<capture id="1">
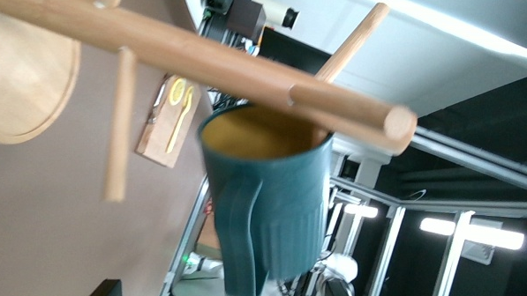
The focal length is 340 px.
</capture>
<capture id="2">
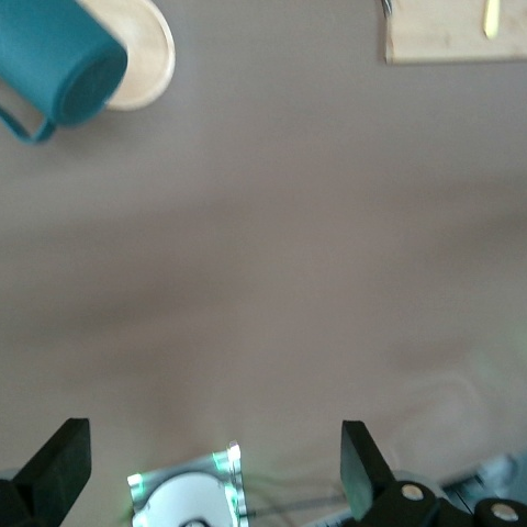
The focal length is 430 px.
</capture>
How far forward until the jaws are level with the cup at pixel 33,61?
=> 135 millimetres.
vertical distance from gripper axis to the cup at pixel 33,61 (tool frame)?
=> 190 millimetres up.
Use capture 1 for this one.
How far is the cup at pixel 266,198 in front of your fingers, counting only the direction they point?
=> 17 millimetres.
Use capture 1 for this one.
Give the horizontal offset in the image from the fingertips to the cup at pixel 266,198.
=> 21 millimetres to the right.
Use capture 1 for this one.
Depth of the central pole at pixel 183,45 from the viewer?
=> 174 millimetres.
